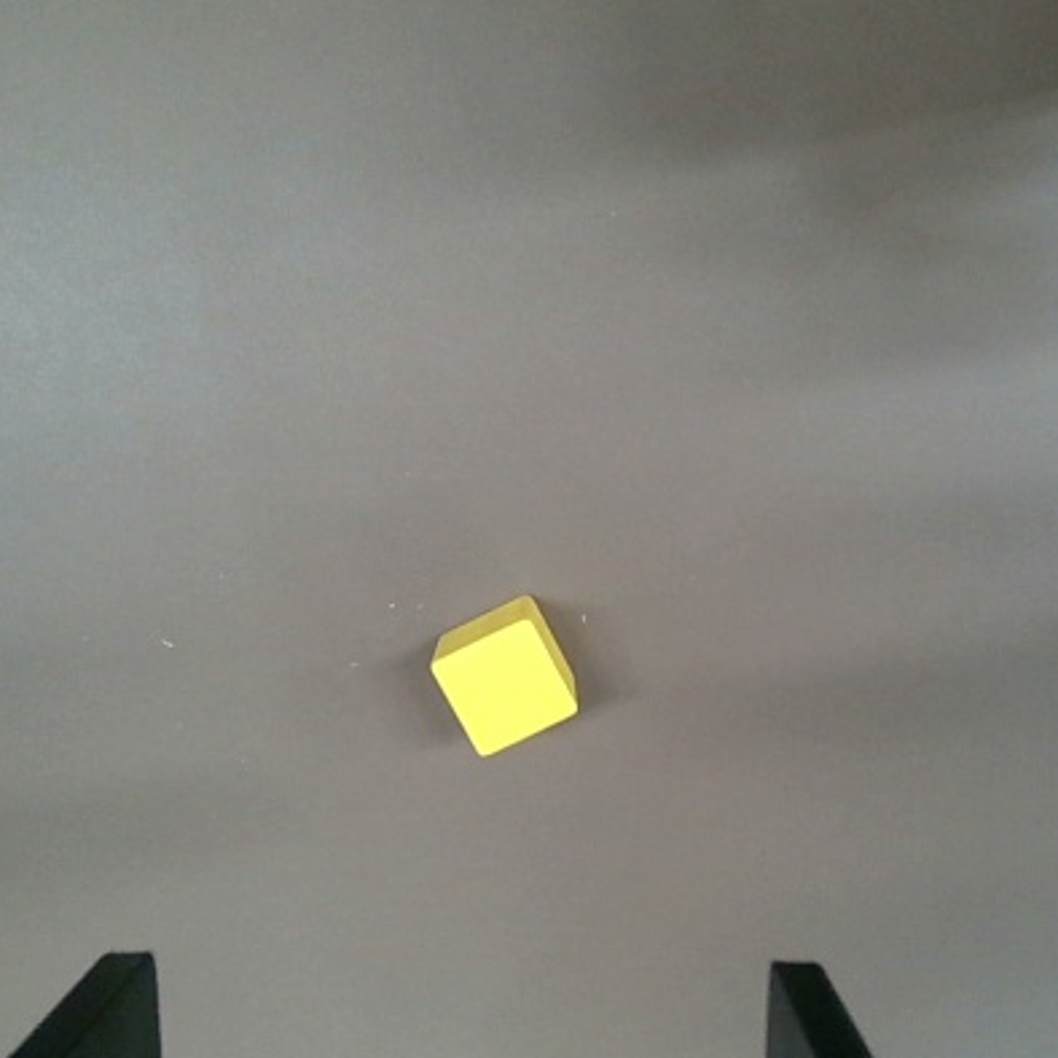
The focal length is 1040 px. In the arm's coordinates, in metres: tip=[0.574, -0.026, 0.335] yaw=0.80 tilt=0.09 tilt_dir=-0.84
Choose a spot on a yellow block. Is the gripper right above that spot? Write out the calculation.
Yellow block: at (500, 669)
Where the gripper would land: (515, 590)
Error right in the image ≈ -0.005 m
Error up in the image ≈ -0.026 m
Image right, in the arm's axes = (cos(yaw), sin(yaw)) = (cos(0.80), sin(0.80)) = (0.697, 0.717)
Image up, in the arm's axes = (-sin(yaw), cos(yaw)) = (-0.717, 0.697)
Move = error right · image right + error up · image up = -0.005 · (0.697, 0.717) + (-0.026) · (-0.717, 0.697) = (0.015, -0.022) m
New position = tip + move = (0.574, -0.026) + (0.015, -0.022) = (0.589, -0.048) m
Length of the move = √(0.015² + (-0.022)²) = 0.027 m
Lined up (within 0.02 m)? 0.027 ≥ 0.02, so no
